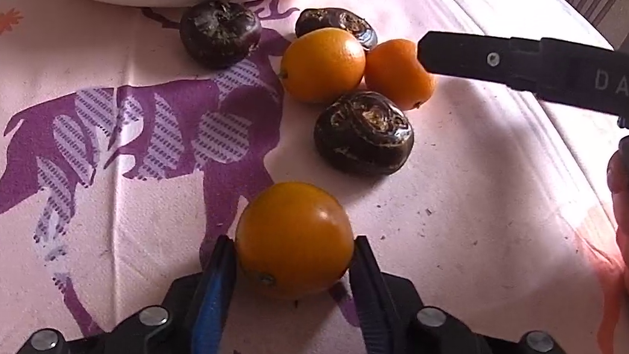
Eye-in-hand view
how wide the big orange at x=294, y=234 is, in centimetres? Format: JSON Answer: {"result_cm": 3.5}
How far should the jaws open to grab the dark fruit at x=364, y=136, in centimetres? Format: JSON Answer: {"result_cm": 4.3}
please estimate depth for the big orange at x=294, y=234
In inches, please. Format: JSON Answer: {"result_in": 4.0}
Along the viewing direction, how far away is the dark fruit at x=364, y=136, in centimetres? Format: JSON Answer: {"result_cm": 14.5}
